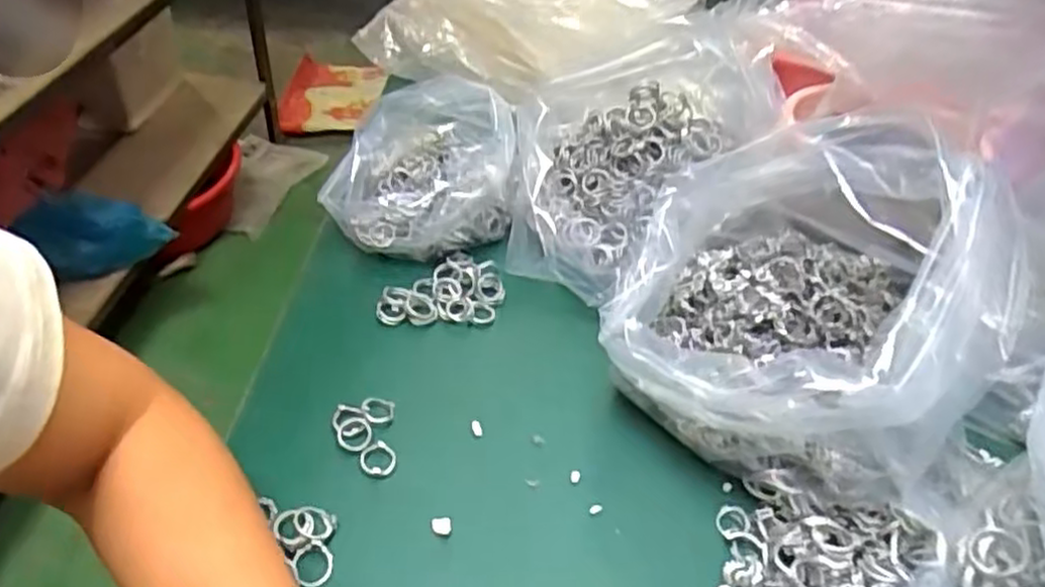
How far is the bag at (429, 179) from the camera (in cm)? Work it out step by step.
Edge pixels: (318, 194), (510, 194)
Physical span ~ 15.3 cm
Span in the image = 510 - 318 = 192 px
Focal length ~ 740 px
Distance from the camera = focal length * physical span / span in the image = 740 * 15.3 / 192 = 59.0 cm
